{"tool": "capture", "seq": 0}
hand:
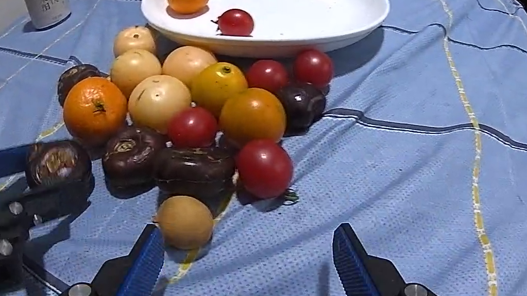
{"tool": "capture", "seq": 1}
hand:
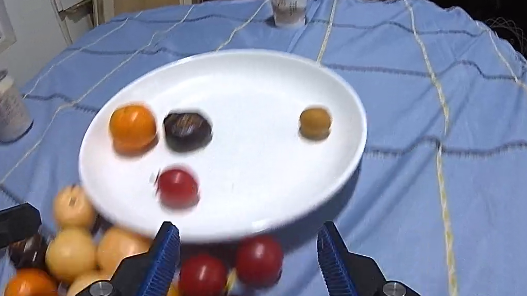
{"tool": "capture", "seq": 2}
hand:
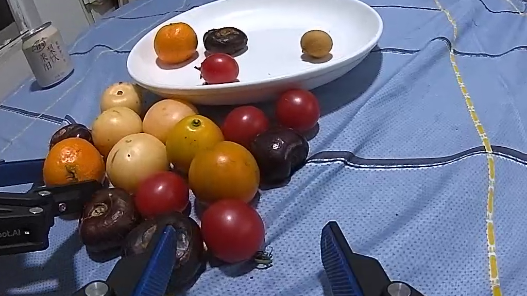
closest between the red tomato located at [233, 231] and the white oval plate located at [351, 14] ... red tomato
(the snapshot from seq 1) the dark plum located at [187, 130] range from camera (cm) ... 28
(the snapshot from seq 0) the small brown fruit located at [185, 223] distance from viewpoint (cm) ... 14
